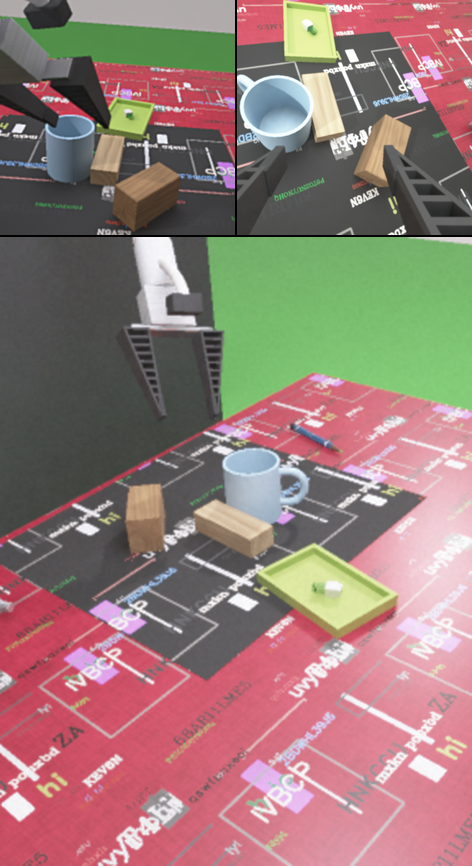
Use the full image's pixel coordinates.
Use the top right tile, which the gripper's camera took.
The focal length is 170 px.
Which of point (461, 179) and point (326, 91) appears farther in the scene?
point (461, 179)

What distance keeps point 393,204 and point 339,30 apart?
13.40 inches

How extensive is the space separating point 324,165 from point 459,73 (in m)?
0.372

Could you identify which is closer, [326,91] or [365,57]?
[326,91]

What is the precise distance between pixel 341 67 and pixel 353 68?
2.3 centimetres

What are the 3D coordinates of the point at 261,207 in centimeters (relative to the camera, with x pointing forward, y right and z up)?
(8.6, -4.9, -4.7)

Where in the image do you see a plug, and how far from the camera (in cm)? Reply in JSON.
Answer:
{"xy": [309, 27], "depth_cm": 31.9}

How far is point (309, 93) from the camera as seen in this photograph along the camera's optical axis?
19.3 cm

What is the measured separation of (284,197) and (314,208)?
0.136ft

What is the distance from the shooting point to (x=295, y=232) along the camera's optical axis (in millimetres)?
202

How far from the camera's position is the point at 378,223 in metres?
0.232

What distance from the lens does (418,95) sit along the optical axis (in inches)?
13.56

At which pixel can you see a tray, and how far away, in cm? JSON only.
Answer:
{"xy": [303, 39], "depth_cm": 31.7}

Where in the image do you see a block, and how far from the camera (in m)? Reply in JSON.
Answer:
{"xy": [323, 108], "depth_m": 0.246}

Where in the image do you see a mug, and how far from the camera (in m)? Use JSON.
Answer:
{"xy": [276, 110], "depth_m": 0.249}

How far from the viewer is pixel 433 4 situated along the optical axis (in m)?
0.501

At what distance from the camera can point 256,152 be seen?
0.730 feet

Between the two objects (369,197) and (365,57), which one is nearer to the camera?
(369,197)

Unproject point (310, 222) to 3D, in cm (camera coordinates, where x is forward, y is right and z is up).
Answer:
(21.0, -5.5, -13.1)

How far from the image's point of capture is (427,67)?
0.386 meters

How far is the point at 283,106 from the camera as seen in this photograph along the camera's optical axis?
0.253 meters
